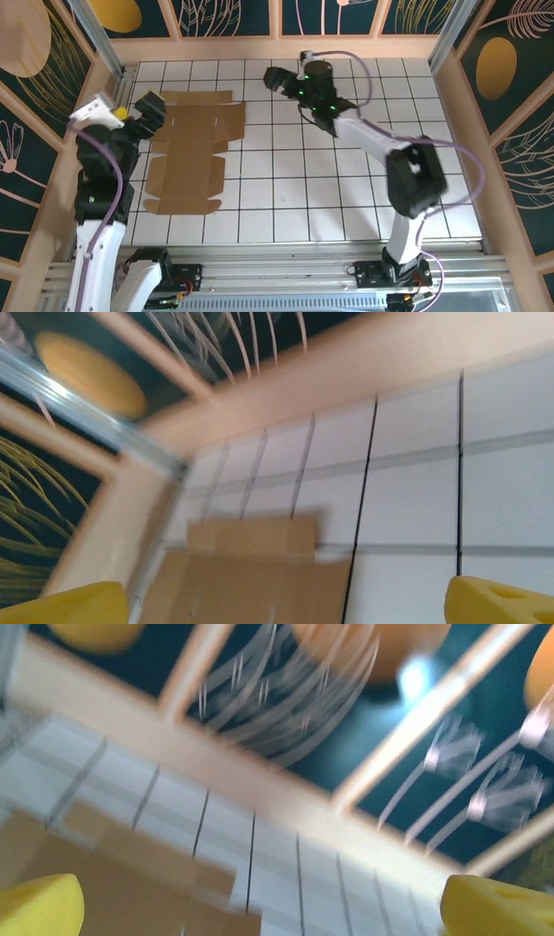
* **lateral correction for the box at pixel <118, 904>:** left 6.6 inches
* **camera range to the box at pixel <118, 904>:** 17.2 inches
